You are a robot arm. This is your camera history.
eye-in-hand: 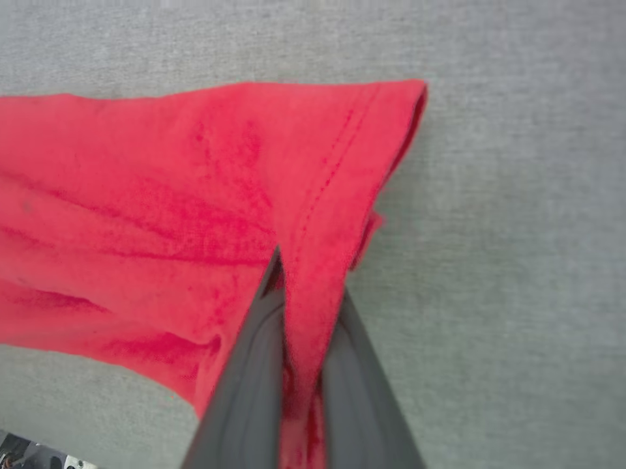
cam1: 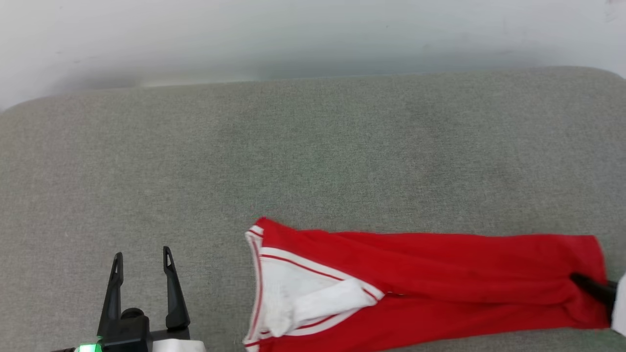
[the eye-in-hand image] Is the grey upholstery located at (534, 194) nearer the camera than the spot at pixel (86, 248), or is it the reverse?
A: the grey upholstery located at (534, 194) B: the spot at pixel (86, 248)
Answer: A
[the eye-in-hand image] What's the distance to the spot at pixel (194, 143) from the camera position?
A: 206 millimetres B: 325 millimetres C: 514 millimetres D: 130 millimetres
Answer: D
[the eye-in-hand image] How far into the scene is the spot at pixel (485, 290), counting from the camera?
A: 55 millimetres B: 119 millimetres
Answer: B
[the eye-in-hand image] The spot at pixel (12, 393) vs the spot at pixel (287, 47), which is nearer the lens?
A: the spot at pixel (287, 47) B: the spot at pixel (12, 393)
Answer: A
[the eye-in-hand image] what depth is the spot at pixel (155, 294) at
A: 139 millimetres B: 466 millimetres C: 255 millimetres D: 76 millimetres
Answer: A
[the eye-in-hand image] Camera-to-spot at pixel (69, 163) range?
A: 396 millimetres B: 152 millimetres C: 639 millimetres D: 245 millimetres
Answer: B
